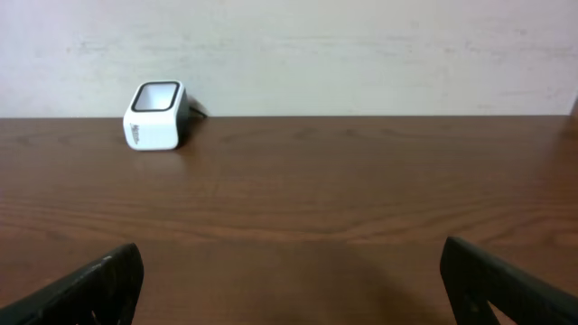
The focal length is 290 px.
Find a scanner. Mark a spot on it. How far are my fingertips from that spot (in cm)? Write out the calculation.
Where the fingertips would meet: at (285, 268), depth: about 9.5 cm
Scanner: at (156, 115), depth: about 46.6 cm
Forward = object depth - fingertip depth = 46.6 - 9.5 = 37.1 cm
Right of the fingertips: about -20.7 cm
Down from the fingertips: about -10.9 cm
Total distance = sqrt(forward^2 + right^2 + down^2) = sqrt(37.1^2 + (-20.7)^2 + (-10.9)^2) = 43.9 cm
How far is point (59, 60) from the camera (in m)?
0.565
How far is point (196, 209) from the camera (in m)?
0.361
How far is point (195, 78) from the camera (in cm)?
57.0
